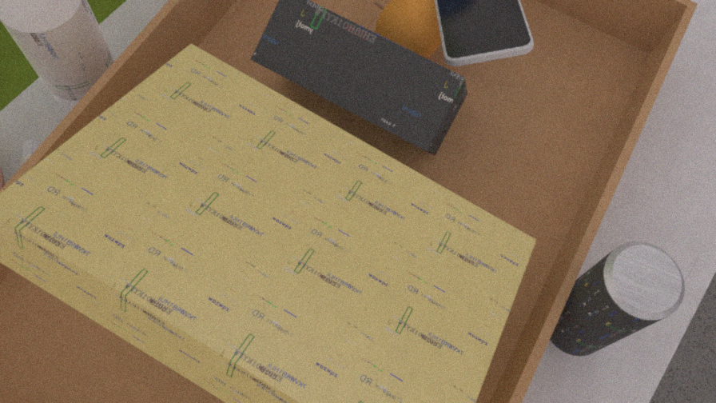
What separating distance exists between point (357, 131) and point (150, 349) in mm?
287

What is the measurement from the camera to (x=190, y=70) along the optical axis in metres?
0.484

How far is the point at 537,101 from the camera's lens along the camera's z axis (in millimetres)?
627

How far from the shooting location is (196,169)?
43.0cm

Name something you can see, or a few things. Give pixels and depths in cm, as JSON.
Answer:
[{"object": "box", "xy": [362, 72], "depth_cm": 51.3}, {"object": "can", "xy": [618, 298], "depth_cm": 41.8}]

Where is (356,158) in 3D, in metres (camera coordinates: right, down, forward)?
(-0.001, -0.031, 0.476)

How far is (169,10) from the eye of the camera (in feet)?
1.828

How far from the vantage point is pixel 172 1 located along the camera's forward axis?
0.561 meters

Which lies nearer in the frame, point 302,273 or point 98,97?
point 302,273

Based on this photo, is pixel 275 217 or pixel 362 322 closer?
pixel 362 322

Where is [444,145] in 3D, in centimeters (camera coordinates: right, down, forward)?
(8.0, -5.1, 60.2)

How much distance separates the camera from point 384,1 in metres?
0.665

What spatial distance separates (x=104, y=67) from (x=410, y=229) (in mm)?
318

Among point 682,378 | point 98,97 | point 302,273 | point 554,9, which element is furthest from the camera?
point 682,378

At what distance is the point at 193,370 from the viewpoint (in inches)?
15.27

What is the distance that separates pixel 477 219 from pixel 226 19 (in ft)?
1.102

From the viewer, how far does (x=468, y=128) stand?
2.005 feet

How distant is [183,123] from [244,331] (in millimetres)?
161
